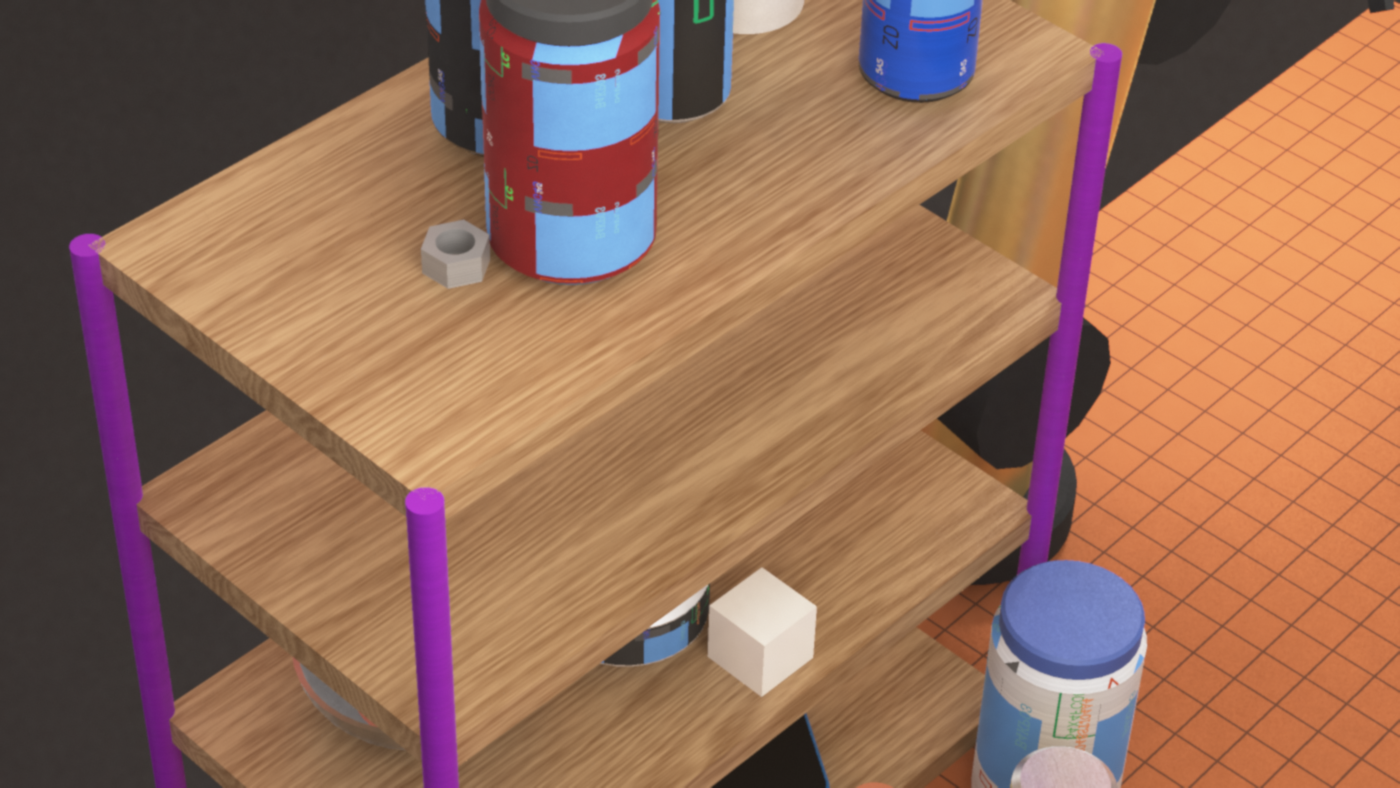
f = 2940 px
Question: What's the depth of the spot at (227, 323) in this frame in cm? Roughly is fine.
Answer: Approx. 120 cm.

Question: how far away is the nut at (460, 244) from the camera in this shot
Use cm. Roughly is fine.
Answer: Approx. 124 cm.

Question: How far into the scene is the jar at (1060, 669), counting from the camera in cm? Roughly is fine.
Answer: Approx. 150 cm.

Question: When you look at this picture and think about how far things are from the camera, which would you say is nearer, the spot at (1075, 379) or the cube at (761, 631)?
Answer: The cube at (761, 631).

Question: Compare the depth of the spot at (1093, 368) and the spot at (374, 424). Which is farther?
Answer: The spot at (1093, 368).

